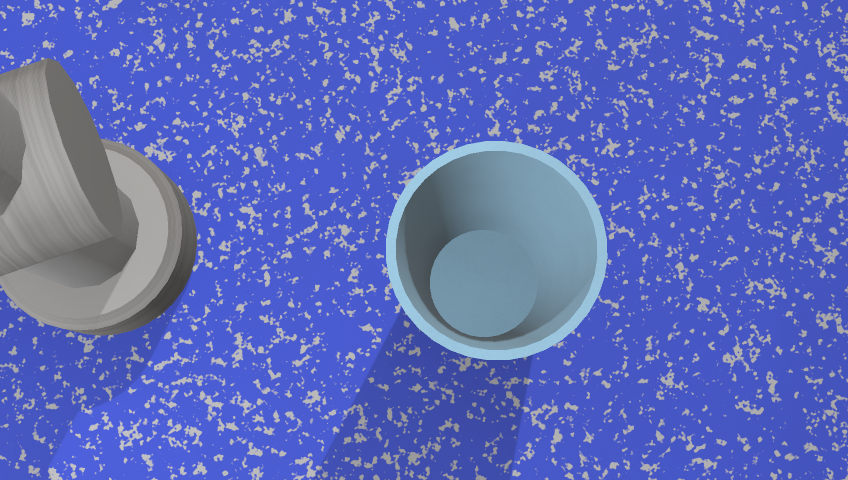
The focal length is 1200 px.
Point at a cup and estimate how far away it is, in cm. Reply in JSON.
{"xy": [496, 250], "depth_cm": 44.7}
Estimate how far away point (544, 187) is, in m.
0.378
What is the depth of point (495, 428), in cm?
44.1
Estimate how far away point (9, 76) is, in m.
0.319
